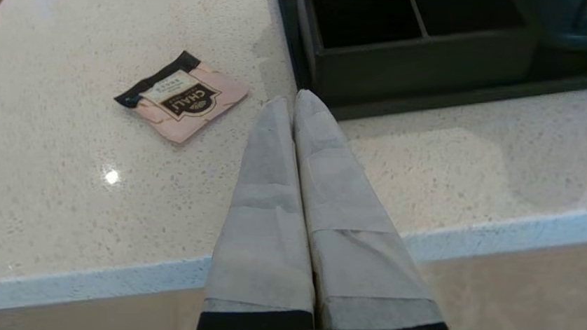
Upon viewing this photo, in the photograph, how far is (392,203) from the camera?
319 mm

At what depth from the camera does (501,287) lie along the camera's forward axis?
114.0 centimetres

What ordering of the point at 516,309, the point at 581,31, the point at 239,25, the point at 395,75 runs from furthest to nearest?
the point at 516,309 → the point at 239,25 → the point at 581,31 → the point at 395,75

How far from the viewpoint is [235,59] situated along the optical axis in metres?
0.43

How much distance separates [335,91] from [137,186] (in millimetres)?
163

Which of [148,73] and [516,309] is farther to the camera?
[516,309]

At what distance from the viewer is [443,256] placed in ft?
1.05

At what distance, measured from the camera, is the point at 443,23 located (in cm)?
37.6

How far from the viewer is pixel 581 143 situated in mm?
340

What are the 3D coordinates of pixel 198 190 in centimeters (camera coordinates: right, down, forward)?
(-7.1, 1.9, 33.4)

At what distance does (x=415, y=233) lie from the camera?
11.97 inches

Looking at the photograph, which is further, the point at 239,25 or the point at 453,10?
the point at 239,25

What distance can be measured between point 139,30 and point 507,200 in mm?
386

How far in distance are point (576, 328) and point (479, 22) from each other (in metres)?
0.97

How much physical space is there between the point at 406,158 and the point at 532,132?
9.5 cm

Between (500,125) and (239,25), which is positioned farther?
(239,25)

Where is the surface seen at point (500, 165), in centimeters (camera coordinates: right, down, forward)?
(14.3, -0.1, 33.3)

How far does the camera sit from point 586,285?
3.715 ft

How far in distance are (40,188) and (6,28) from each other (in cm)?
27.1

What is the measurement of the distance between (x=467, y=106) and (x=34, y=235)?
338 millimetres

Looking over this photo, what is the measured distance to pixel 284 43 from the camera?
435mm

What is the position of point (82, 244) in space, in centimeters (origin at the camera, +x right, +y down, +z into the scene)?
(-14.7, 5.5, 30.8)

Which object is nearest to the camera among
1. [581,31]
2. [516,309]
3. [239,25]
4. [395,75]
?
[395,75]
